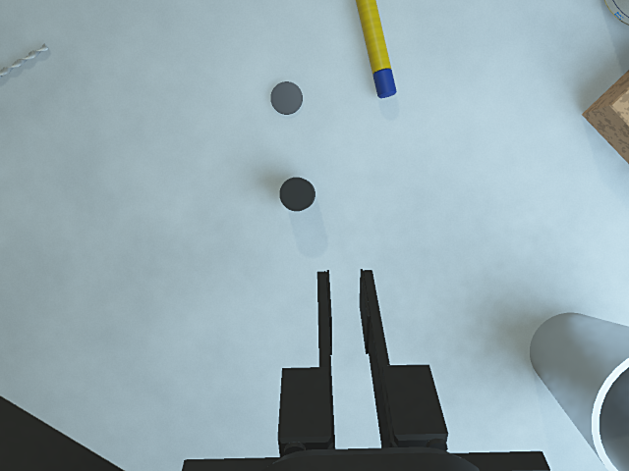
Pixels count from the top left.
Question: Would you say the coin seen at (x=286, y=98) lies more than 26 inches from where the camera is? Return a boolean.
Answer: False

Question: The cup seen at (x=585, y=378) is how far from the cap seen at (x=297, y=193)?
Answer: Approximately 6.5 inches.

Question: What's the z-distance of the cap seen at (x=297, y=193) from the camera?
Answer: Approximately 10.5 inches.

Question: I want to know how far the coin seen at (x=286, y=98) is from pixel (x=449, y=393).
Answer: Approximately 8.1 inches.

Question: How far does the cup seen at (x=585, y=378) lie from the point of view of this shot?
Answer: Approximately 8.4 inches.

Question: At what distance from the camera does pixel (x=57, y=304) appear?
Answer: Approximately 11.9 inches.

Question: Along the viewing direction, how far away is pixel (x=124, y=385)?
Answer: Approximately 12.0 inches.

